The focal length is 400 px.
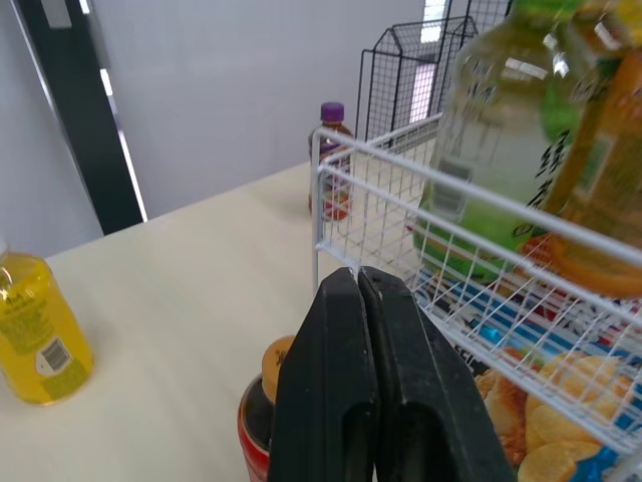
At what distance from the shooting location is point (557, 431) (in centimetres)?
22.8

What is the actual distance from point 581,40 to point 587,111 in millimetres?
30

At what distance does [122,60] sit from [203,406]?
607 millimetres

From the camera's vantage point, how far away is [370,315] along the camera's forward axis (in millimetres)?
75

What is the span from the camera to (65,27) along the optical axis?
22.35 inches

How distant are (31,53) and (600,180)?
0.723 meters

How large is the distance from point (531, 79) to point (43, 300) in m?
0.343

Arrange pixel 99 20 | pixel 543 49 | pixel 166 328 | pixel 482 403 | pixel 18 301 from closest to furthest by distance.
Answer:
pixel 482 403, pixel 543 49, pixel 18 301, pixel 166 328, pixel 99 20

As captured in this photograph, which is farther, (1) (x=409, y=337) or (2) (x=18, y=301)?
(2) (x=18, y=301)

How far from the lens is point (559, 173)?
19.6 cm

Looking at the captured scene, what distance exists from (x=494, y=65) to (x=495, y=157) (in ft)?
0.133

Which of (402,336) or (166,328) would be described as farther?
(166,328)

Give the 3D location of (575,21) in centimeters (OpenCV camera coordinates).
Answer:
(10.6, -9.4, 16.8)

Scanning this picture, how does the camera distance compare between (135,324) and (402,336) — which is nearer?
(402,336)

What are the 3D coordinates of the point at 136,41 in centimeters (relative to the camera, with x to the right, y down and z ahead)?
(-32.1, -33.8, 66.5)

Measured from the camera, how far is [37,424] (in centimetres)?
31.8

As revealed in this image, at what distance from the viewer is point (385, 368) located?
0.064 metres

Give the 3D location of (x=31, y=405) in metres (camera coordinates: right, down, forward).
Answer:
(-0.249, 0.138, 0.331)

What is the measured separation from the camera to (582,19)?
0.554 feet

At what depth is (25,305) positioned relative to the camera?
0.917ft

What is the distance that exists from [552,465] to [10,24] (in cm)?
78.1

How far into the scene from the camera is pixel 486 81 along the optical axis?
0.583 feet

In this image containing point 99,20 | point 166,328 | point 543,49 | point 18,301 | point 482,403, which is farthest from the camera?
point 99,20
